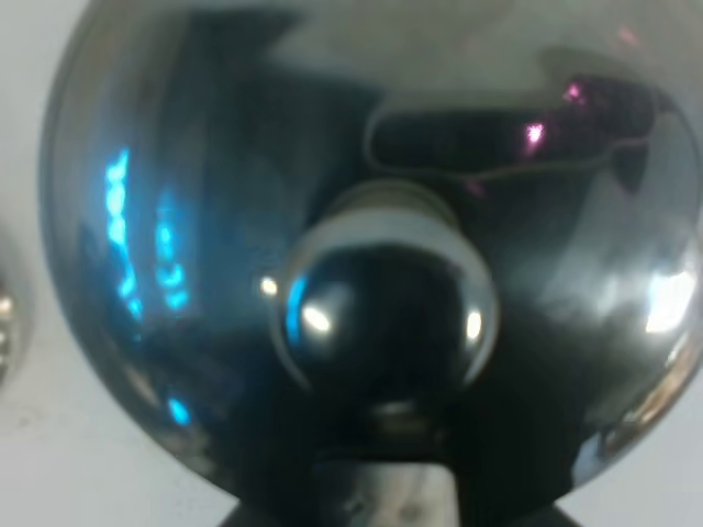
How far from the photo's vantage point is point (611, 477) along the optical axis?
0.764ft

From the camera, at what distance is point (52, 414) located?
0.736 feet

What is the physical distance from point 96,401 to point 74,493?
0.037m

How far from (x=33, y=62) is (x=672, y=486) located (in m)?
0.249

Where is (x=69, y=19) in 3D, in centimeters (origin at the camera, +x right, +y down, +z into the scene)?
(-8.0, -7.1, 19.2)

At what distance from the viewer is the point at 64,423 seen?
22.5cm

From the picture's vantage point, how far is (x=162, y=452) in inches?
8.98

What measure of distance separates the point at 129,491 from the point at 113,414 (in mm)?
29

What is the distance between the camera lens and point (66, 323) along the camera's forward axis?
207 mm

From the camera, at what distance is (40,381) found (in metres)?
0.221

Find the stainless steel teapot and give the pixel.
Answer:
[198, 219]

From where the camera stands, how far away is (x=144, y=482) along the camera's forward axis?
23.0 cm

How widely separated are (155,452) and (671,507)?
0.181 m

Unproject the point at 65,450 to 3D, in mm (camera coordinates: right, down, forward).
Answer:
(-97, 62, 228)

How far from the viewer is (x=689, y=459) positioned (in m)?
0.231
